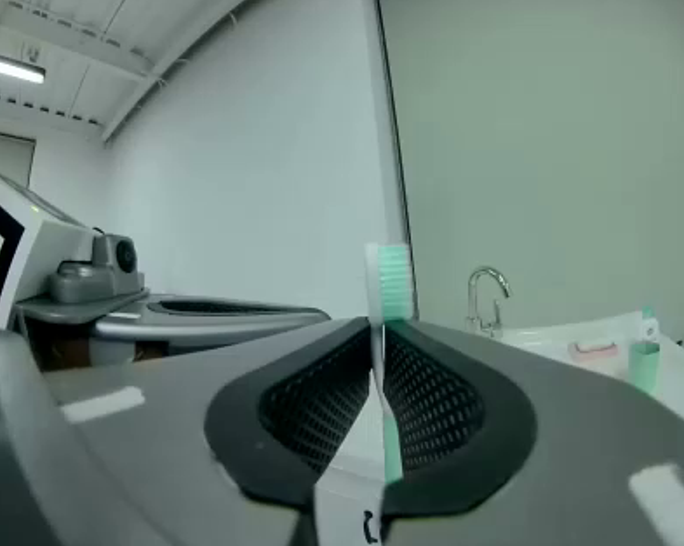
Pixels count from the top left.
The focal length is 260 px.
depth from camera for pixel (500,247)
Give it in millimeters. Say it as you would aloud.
eight hundred forty-three millimetres

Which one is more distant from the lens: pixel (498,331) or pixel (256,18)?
pixel (256,18)

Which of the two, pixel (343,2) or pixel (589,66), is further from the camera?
pixel (343,2)

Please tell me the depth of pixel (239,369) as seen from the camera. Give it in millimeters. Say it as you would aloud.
seventy-nine millimetres

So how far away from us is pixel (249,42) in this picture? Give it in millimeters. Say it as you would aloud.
one thousand two hundred twenty-three millimetres

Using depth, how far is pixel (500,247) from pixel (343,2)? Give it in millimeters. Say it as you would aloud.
one thousand three hundred forty-four millimetres

